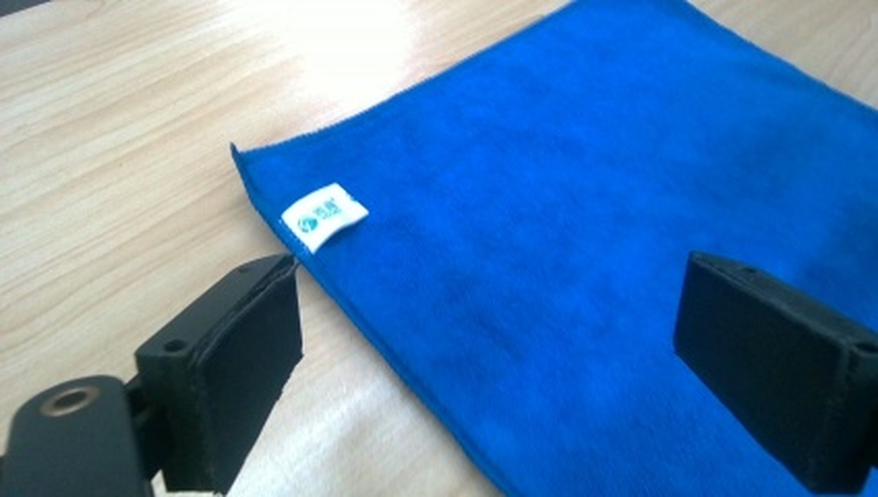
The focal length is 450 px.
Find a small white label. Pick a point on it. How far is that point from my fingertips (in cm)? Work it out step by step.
Where the fingertips would meet: pixel (478, 278), depth ≈ 11.4 cm
Small white label: pixel (324, 216), depth ≈ 18.6 cm
Forward = object depth − fingertip depth = 18.6 − 11.4 = 7.2 cm
Right of the fingertips ≈ -5.7 cm
Down from the fingertips ≈ -2.1 cm
Total distance = √(forward² + right² + down²) = √(7.2² + (-5.7)² + (-2.1)²) = 9.4 cm
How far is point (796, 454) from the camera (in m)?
0.070
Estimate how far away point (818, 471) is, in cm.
6.7
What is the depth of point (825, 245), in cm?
20.8
